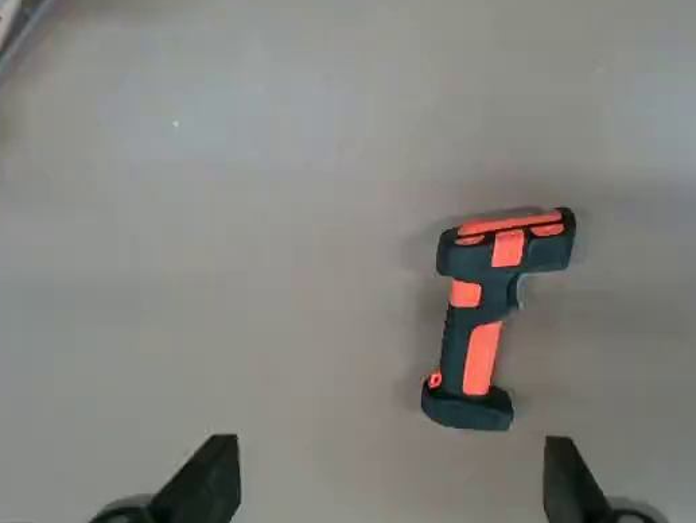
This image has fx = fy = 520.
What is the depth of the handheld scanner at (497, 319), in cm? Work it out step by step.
Real size ≈ 18.0 cm
Endpoints: (486, 430), (509, 216)
Size in pixels = √((509 - 486)² + (430 - 216)²) = 215 px
Depth = focal length · real size / size in pixels = 520 · 18.0 / 215 = 43.5 cm
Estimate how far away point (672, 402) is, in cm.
47.6
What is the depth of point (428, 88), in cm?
41.7
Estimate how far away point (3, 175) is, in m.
0.44
